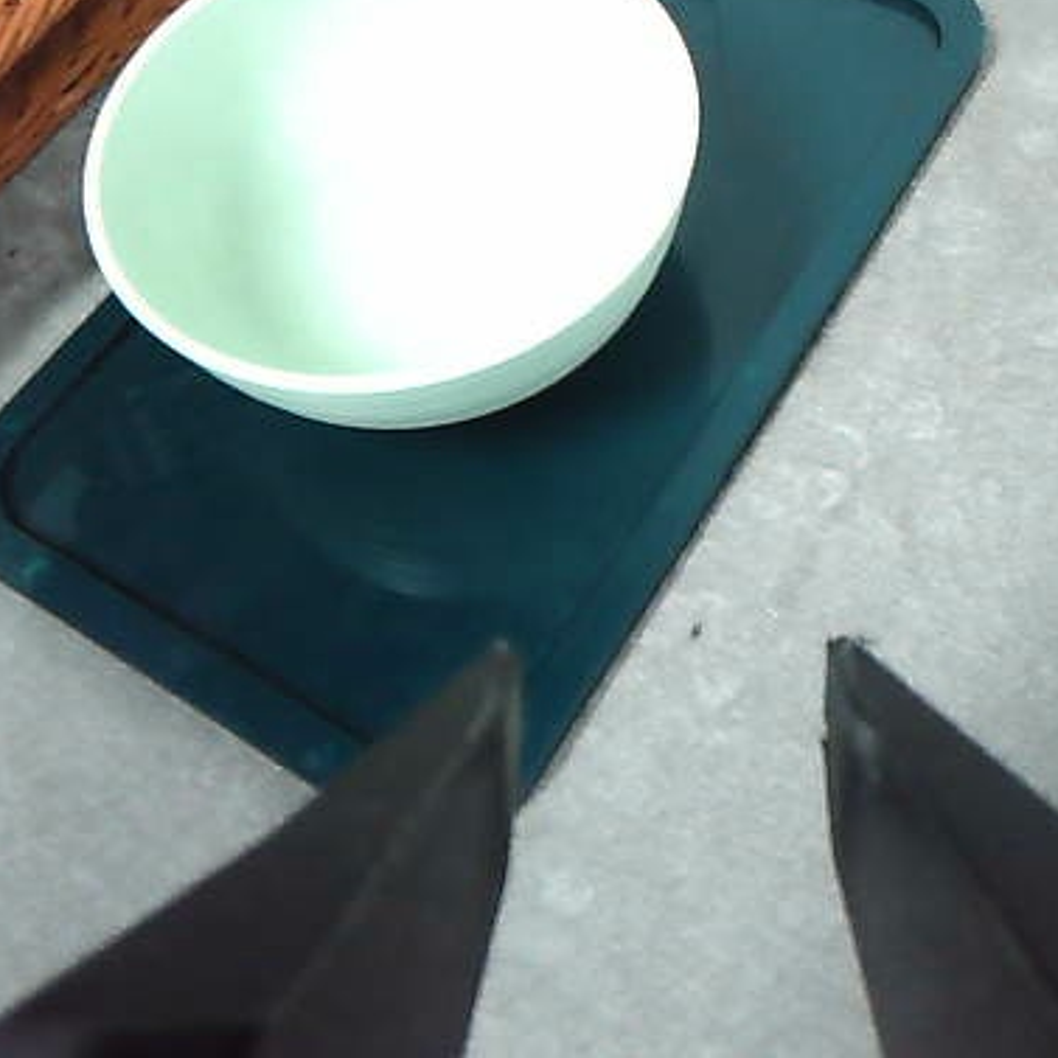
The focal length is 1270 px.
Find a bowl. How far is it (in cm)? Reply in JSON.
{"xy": [397, 144], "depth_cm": 32.6}
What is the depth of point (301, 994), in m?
0.069
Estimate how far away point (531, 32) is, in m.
0.313
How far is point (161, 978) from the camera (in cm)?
7.1
